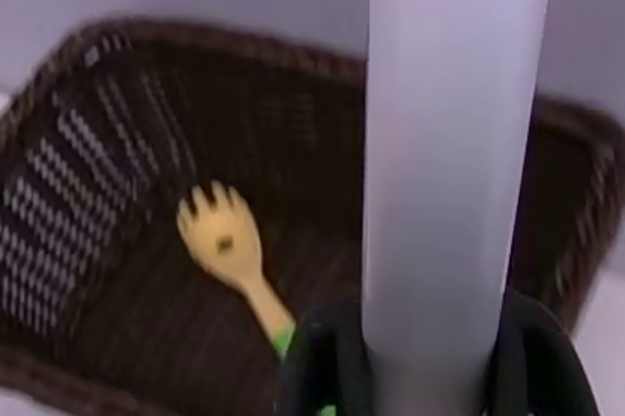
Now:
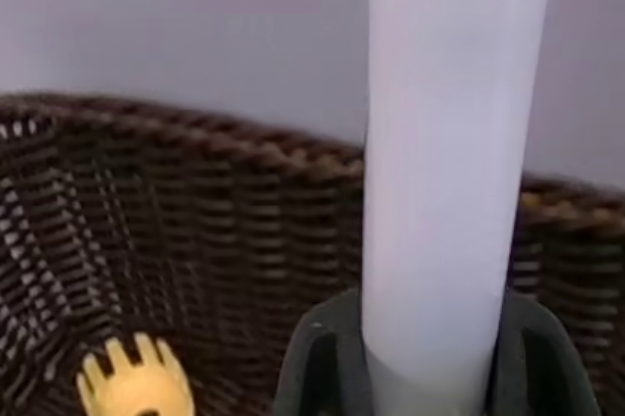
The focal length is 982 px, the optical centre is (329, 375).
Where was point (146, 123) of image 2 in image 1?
[214, 43]
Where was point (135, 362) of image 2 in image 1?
[213, 205]
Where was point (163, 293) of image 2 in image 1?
[228, 155]
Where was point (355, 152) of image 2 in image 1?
[363, 66]
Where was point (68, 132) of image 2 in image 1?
[155, 47]
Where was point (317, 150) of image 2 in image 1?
[339, 65]
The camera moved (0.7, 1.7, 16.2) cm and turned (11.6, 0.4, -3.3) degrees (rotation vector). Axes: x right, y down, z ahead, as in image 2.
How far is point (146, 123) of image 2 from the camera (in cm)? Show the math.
Same point in image 1: (214, 43)
Lens distortion: small
With the camera's turn undone = (214, 43) rotated by (-11.6, -0.4, 3.3) degrees = (225, 247)
Disparity in y = 247 - 123 = 124 px
Pixels from centre = 247 - 375 = -128 px
Depth = (focal length · move down - pixels from centre · move ahead) / disparity = (982 · 1.7 - (-128) · 16.2) / 124 = (1669.4 - (-2073.6)) / 124 = 3743 / 124 = 30.2 cm
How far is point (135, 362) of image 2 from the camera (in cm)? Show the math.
Same point in image 1: (213, 205)
Lens distortion: small
With the camera's turn undone = (213, 205) rotated by (-11.6, -0.4, 3.3) degrees = (212, 399)
Disparity in x = 212 - 135 = 77 px
Pixels from centre = 212 - 329 = -117 px
Depth = (focal length · move right - pixels from centre · move ahead) / disparity = (982 · 0.7 - (-117) · 16.2) / 77 = (687.4 - (-1895.4)) / 77 = 2582.8 / 77 = 33.5 cm
